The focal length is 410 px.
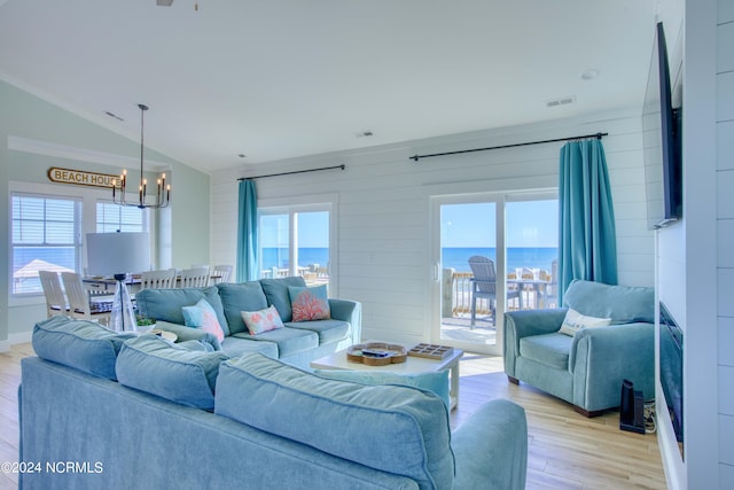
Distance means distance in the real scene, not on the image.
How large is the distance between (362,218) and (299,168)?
141cm

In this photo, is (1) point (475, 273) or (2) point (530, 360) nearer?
(2) point (530, 360)

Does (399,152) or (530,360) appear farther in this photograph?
(399,152)

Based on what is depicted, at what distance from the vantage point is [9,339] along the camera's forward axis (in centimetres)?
515

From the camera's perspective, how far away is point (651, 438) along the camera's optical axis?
2.77 m

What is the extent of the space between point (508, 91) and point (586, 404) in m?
2.77

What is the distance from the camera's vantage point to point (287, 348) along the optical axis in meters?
3.50

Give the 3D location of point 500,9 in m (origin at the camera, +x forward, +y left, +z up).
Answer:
(2.81, -0.92, 1.62)

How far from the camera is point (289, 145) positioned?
5762mm

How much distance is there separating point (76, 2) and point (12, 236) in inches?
138

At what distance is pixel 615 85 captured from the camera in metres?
3.56

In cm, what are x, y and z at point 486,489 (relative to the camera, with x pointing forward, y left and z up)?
(116, -34, -70)

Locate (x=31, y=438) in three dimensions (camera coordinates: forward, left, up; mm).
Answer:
(1848, 1524, -881)

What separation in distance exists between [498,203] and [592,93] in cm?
143

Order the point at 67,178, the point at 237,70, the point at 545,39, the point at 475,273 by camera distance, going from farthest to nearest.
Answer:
the point at 67,178 > the point at 475,273 > the point at 237,70 > the point at 545,39

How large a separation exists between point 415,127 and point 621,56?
7.08ft

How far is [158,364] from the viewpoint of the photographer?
136 cm

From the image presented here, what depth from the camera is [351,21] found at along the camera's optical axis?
3133mm

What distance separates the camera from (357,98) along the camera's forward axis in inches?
169

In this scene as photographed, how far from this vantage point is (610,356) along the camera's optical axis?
3.07 metres

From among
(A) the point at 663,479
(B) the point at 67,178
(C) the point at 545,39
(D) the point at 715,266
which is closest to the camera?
(D) the point at 715,266

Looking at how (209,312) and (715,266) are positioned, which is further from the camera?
(209,312)

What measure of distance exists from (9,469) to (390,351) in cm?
241
